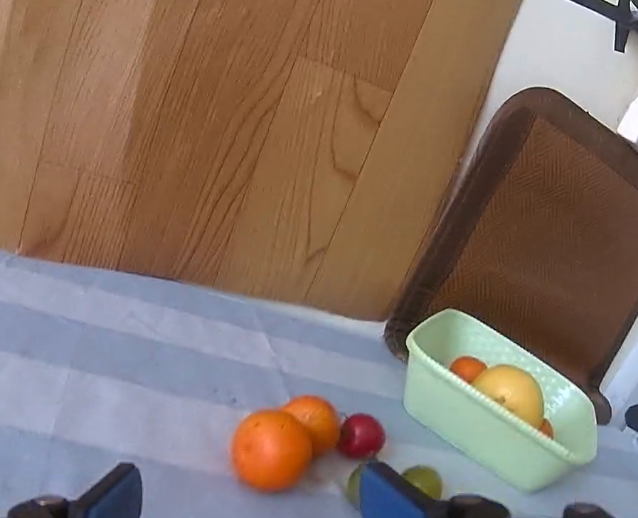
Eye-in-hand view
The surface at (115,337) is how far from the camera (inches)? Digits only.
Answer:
12.7
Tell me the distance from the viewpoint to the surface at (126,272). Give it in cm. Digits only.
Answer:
43.6
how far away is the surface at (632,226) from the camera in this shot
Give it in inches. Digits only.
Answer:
22.1
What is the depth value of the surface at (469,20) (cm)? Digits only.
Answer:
43.0
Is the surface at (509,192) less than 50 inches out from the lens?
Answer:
yes
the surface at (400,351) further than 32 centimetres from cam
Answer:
yes
